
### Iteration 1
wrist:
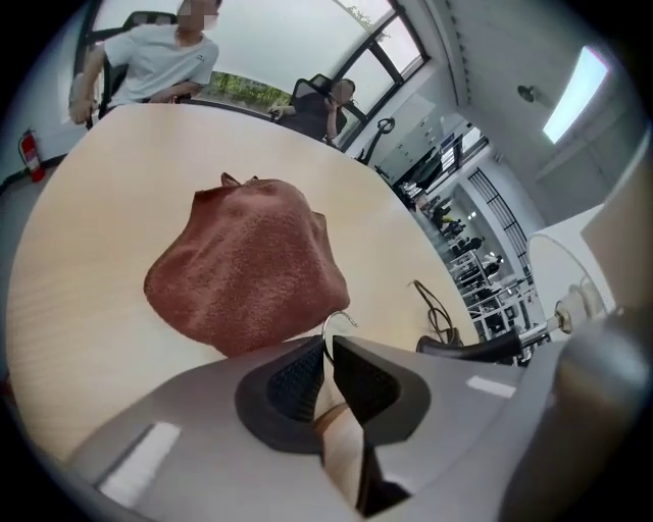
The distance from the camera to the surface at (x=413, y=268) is 31.8 cm.
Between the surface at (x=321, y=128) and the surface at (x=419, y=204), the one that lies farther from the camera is the surface at (x=419, y=204).

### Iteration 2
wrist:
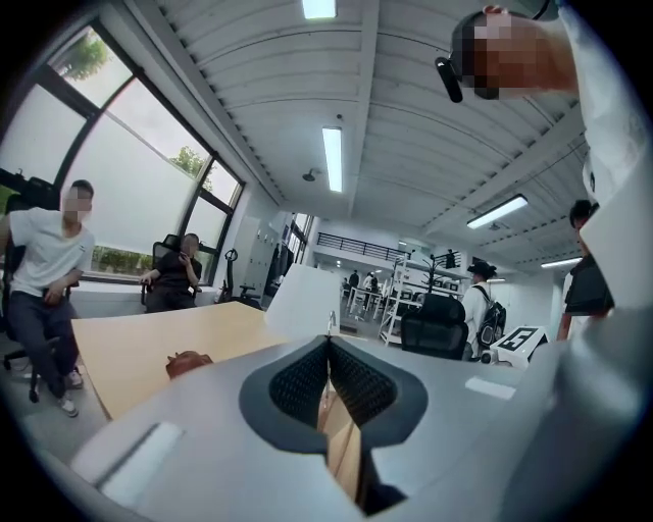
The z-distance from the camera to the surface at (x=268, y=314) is 37.2 cm.
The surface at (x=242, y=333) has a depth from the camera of 61.8 cm.
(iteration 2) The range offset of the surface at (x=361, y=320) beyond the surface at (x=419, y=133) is 250.1 cm.
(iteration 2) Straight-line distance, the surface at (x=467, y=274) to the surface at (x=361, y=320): 303.5 cm.
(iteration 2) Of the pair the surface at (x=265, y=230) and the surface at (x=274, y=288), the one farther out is the surface at (x=274, y=288).
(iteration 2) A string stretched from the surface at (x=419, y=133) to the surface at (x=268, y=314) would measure 218.3 cm.
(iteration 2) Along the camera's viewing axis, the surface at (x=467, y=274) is 308.9 cm out.
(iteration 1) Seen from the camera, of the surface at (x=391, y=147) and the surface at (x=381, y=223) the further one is the surface at (x=391, y=147).
